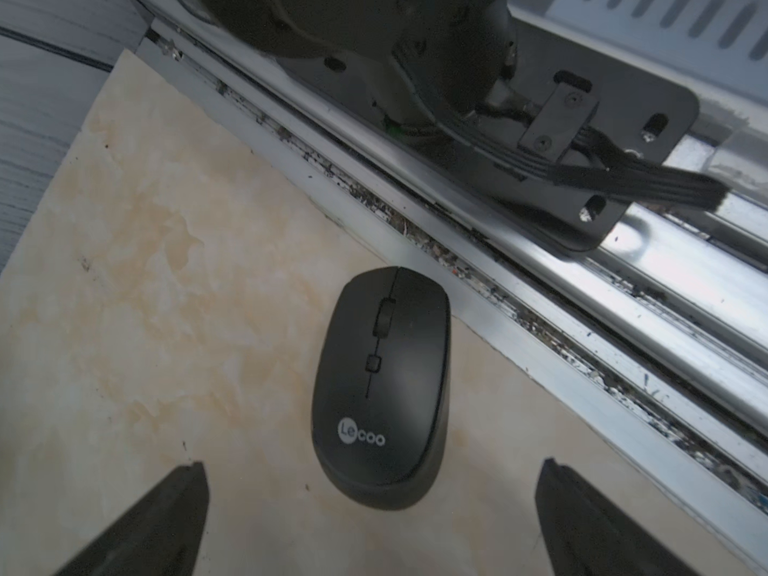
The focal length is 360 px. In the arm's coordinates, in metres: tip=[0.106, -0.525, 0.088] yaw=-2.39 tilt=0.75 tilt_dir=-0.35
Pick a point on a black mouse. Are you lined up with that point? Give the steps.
Black mouse: pixel (383, 388)
Spot straight below the gripper: (406, 434)
Offset right in the image ≈ -0.009 m
Offset up in the image ≈ 0.015 m
Image right, in the arm's axes = (cos(yaw), sin(yaw)) = (cos(-2.39), sin(-2.39)) = (-0.731, -0.683)
Image up, in the arm's axes = (-sin(yaw), cos(yaw)) = (0.683, -0.731)
Move = offset right * image right + offset up * image up = -0.009 * (-0.731, -0.683) + 0.015 * (0.683, -0.731) = (0.017, -0.005) m
Target = tip + move = (0.106, -0.525) + (0.017, -0.005) = (0.123, -0.530) m
Distance to move = sqrt(0.017^2 + (-0.005)^2) = 0.018 m
Lined up (within 0.02 m)? 0.018 < 0.02, so yes
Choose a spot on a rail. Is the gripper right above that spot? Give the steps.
Rail: pixel (559, 287)
Spot straight below the gripper: (406, 434)
Offset right in the image ≈ 0.058 m
Offset up in the image ≈ 0.052 m
Image right, in the arm's axes = (cos(yaw), sin(yaw)) = (cos(-2.39), sin(-2.39)) = (-0.731, -0.683)
Image up, in the arm's axes = (-sin(yaw), cos(yaw)) = (0.683, -0.731)
Move = offset right * image right + offset up * image up = 0.058 * (-0.731, -0.683) + 0.052 * (0.683, -0.731) = (-0.007, -0.078) m
Target = tip + move = (0.106, -0.525) + (-0.007, -0.078) = (0.099, -0.603) m
Distance to move = sqrt((-0.007)^2 + (-0.078)^2) = 0.078 m
Lined up (within 0.02 m)? 0.078 >= 0.02, so no
